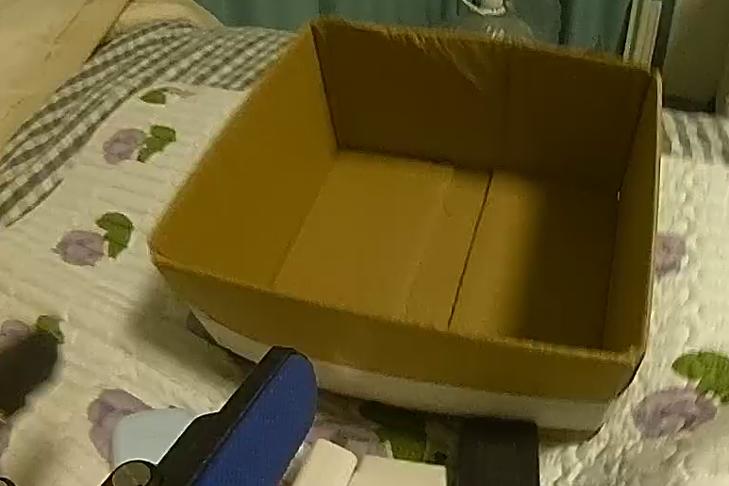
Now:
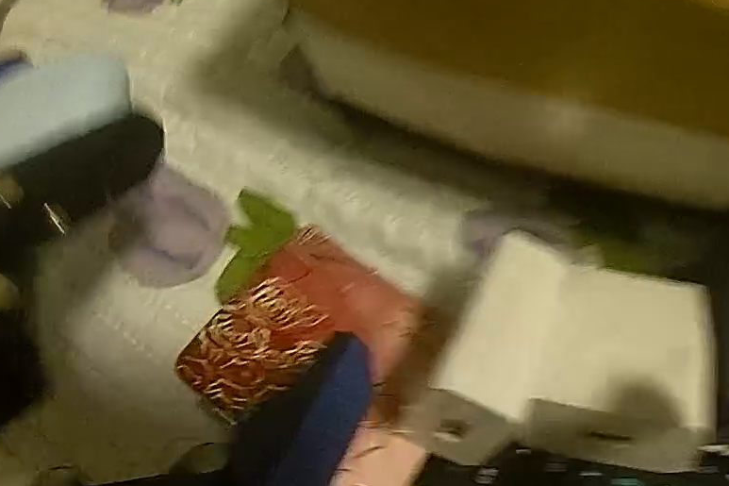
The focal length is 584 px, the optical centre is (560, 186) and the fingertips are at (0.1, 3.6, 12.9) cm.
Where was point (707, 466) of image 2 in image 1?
out of view
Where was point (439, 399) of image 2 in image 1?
out of view
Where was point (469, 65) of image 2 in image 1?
[286, 345]
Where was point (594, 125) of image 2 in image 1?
[364, 377]
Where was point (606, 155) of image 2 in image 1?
[377, 390]
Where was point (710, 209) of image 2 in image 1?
[460, 415]
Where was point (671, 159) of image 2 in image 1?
[419, 393]
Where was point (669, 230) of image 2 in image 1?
[440, 428]
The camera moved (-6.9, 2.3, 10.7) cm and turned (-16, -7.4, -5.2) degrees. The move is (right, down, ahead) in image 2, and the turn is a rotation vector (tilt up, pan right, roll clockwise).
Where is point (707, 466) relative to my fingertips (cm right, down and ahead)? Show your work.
Same point in image 1: out of view, so can't triangulate
Depth by eye ≈ 14.8 cm
Right of the camera ≈ 4.2 cm
Down from the camera ≈ 7.9 cm
Offset = (right, down, depth) - fingertips = (4.2, 7.9, 14.8) - (0.1, 3.6, 12.9) = (4.1, 4.3, 1.9) cm
Would closing now pinch that exact spot? no
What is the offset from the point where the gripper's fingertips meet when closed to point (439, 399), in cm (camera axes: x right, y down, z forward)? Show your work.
Same point in image 1: out of view, so can't triangulate
Depth by eye ≈ 12.1 cm
Right of the camera ≈ -2.7 cm
Down from the camera ≈ 4.7 cm
Offset = (right, down, depth) - fingertips = (-2.7, 4.7, 12.1) - (0.1, 3.6, 12.9) = (-2.8, 1.1, -0.8) cm
Would closing now pinch that exact spot? maybe
